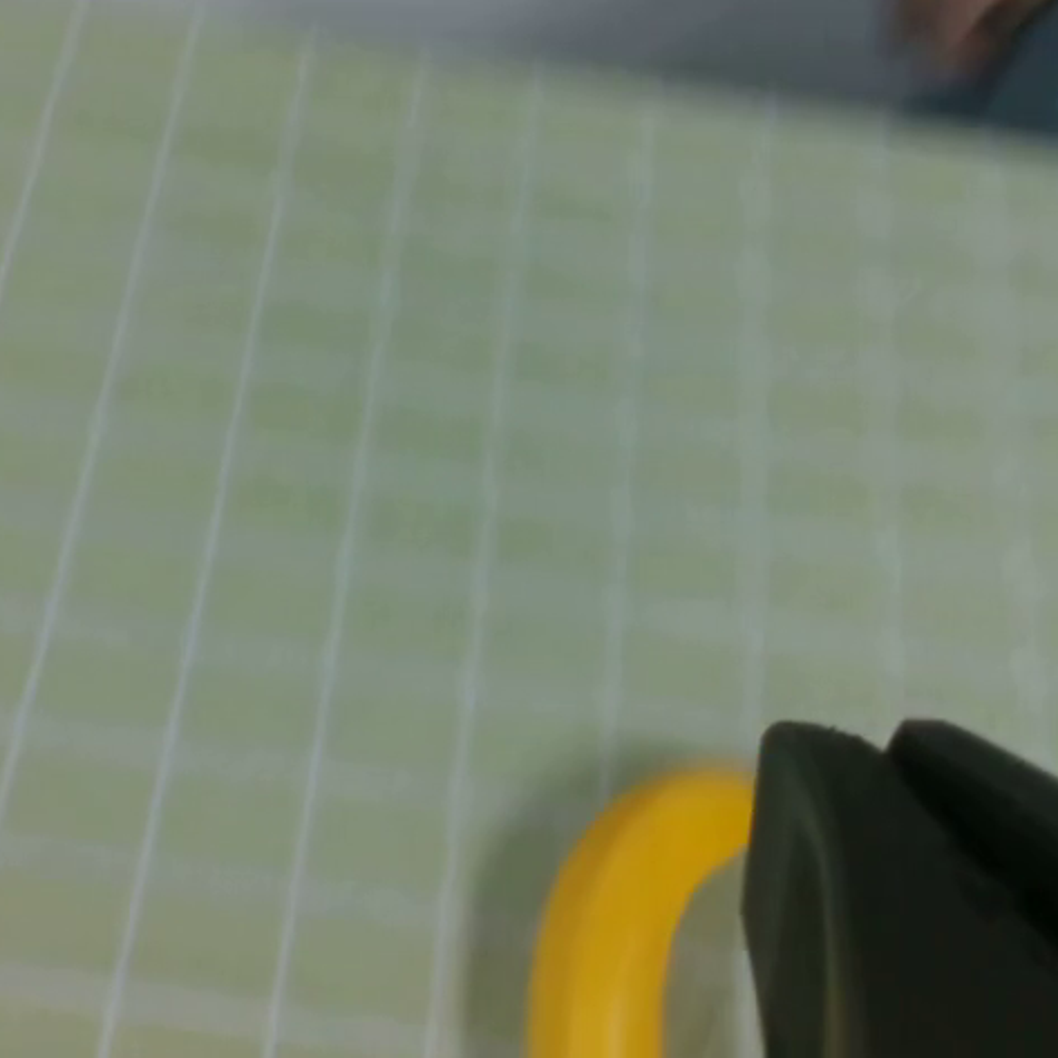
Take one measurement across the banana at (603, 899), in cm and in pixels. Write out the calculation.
Actual size ≈ 3.8 cm
Edges: (554, 880), (677, 929)
Apparent size = √((677 - 554)² + (929 - 880)²) = 132 px
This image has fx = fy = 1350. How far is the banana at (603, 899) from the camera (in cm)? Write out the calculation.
Distance from the camera = focal length · actual size / apparent size = 1350 · 3.8 / 132 = 38.9 cm
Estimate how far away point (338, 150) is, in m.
0.559
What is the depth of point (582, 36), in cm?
67.4
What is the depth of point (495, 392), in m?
0.513
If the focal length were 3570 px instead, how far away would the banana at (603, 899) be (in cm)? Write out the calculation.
Distance from the camera = focal length · actual size / apparent size = 3570 · 3.8 / 132 = 102.8 cm
